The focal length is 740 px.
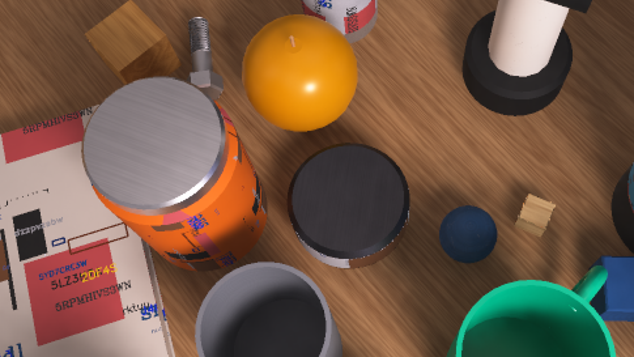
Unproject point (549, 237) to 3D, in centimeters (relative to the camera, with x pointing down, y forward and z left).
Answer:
(4.2, 51.7, -16.6)

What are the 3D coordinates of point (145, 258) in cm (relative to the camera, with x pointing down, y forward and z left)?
(5.6, 52.1, 11.9)

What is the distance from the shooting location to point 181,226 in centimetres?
43.3

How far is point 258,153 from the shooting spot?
562mm

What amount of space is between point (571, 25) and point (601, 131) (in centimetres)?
9.3

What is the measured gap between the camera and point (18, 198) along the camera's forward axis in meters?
0.546

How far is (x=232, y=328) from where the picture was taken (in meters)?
0.492

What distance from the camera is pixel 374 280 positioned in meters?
0.518

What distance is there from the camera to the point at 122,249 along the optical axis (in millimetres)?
524

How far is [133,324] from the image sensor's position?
0.504 meters

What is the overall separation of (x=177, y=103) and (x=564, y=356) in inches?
11.74

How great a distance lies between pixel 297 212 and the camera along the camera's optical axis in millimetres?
505

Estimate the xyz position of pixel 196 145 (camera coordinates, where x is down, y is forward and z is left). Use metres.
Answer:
(-0.018, 0.419, 0.067)

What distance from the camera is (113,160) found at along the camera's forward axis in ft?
1.379
